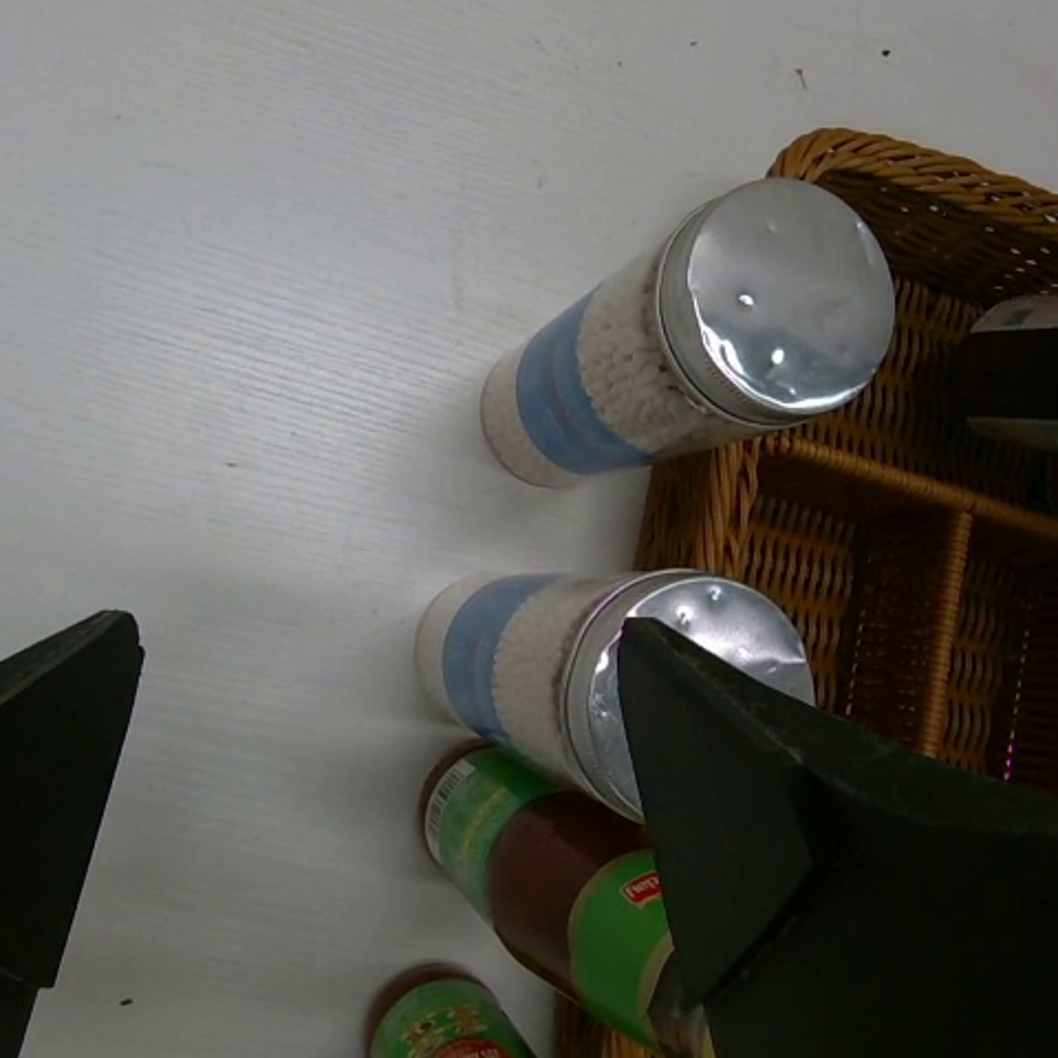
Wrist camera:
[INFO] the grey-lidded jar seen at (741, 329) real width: 5.2 cm
